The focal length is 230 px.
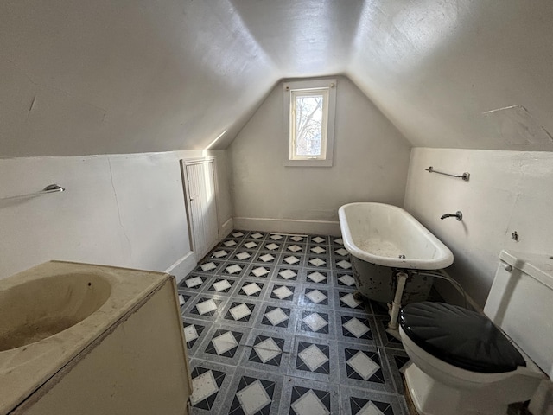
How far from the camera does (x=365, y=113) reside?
109 inches

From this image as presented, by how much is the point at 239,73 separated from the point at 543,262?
208 centimetres

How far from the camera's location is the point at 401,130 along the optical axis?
2617 millimetres

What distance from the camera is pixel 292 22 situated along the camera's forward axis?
4.55ft

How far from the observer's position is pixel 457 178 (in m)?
1.78

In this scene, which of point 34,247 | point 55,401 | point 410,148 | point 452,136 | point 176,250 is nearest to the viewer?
point 55,401

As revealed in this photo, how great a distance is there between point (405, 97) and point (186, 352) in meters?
2.19

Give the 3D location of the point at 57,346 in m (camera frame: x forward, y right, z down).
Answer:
(0.56, -0.54, 0.34)

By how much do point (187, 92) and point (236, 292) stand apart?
5.38 feet

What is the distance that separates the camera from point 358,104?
2.77 meters

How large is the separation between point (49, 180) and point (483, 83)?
214cm

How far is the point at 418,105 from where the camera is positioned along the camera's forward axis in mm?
1734

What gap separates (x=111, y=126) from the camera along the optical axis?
129 centimetres

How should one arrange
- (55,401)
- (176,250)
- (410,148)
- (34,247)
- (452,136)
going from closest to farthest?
(55,401) < (34,247) < (452,136) < (176,250) < (410,148)

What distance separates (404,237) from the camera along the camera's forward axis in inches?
91.5

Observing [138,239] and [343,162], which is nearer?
[138,239]

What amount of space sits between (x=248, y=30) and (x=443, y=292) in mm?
2438

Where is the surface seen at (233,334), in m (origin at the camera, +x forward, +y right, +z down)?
(1.61, -0.30, 0.89)

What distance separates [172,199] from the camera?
6.95 feet

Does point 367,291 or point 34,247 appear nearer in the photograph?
point 34,247

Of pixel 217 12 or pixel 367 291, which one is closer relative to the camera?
pixel 217 12

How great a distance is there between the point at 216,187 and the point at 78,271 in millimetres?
2032

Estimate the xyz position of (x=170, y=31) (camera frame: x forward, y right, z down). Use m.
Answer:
(1.04, -0.48, -0.80)
